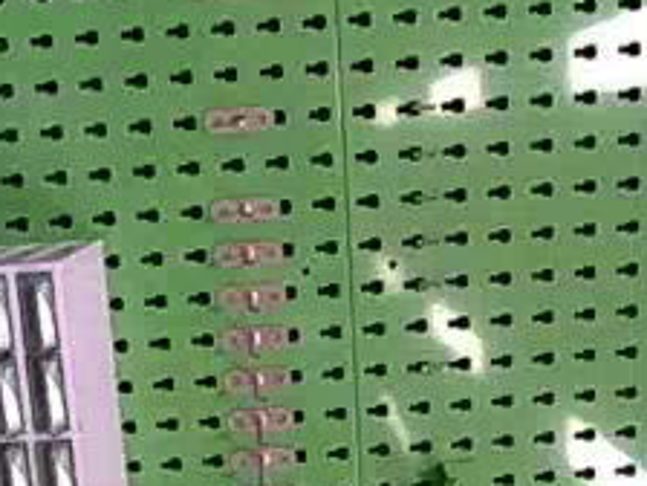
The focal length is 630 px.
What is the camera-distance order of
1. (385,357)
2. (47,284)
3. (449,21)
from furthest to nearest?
1. (385,357)
2. (449,21)
3. (47,284)

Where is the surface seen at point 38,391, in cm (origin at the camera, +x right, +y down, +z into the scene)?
(-26.5, 13.9, 56.3)

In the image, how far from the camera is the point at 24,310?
0.550 metres

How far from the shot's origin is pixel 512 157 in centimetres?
72.2

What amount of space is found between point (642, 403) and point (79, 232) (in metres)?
0.696

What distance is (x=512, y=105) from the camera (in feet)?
2.339

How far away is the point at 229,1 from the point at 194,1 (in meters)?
0.038

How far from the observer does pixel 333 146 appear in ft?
2.303

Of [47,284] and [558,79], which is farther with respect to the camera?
[558,79]

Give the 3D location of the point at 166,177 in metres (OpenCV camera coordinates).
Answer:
(-0.178, -0.073, 0.690)

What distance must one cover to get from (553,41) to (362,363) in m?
0.420

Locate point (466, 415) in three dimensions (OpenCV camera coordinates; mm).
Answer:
(169, 205, 766)

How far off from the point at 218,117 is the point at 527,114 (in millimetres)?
346

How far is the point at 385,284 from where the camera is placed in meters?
0.732

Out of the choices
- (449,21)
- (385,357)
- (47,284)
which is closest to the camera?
(47,284)

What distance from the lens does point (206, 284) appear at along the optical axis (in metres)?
0.713

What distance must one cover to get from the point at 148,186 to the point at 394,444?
420mm

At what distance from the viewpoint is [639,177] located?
2.427 feet

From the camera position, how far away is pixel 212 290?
2.341ft

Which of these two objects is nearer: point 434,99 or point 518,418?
point 434,99

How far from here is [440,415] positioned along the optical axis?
2.505 feet

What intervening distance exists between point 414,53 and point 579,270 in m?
0.330

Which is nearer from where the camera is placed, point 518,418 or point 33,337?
point 33,337
